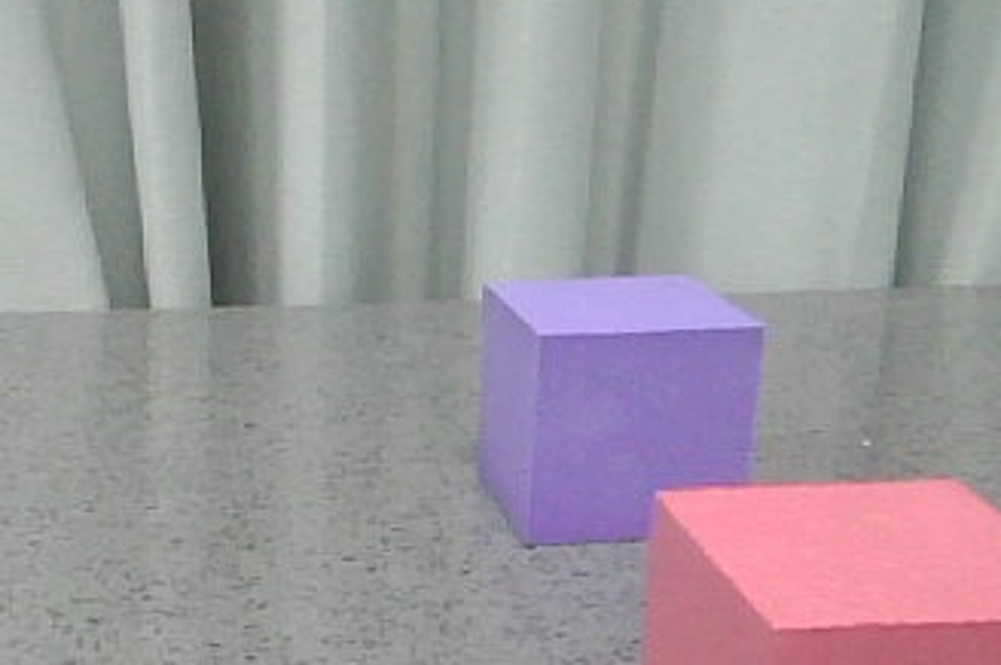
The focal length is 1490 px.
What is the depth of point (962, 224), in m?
0.681
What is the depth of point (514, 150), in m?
0.652
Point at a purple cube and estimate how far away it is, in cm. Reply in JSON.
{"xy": [621, 382], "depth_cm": 39.2}
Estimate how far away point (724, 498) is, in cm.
28.3
